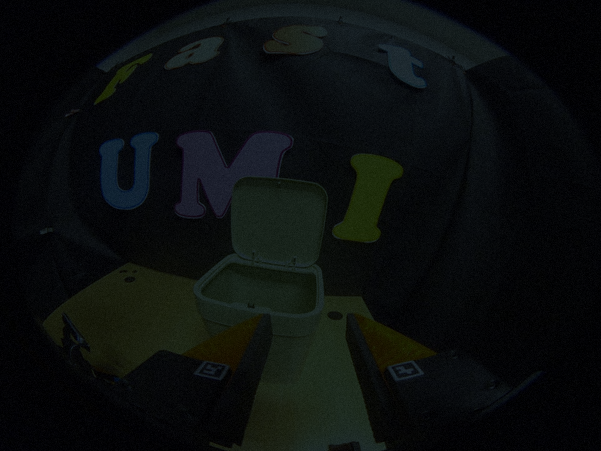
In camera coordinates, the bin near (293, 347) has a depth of 254 mm.
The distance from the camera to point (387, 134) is 493 mm.
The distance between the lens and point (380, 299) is 730 mm.
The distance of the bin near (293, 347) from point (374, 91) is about 736 mm.
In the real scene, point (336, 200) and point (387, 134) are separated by 278 mm, point to point.
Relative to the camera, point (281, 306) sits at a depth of 491 mm.
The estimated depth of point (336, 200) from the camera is 567 mm.
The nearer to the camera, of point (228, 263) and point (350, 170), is point (228, 263).
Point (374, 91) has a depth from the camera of 447 mm.
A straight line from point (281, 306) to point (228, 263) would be 204 mm long.
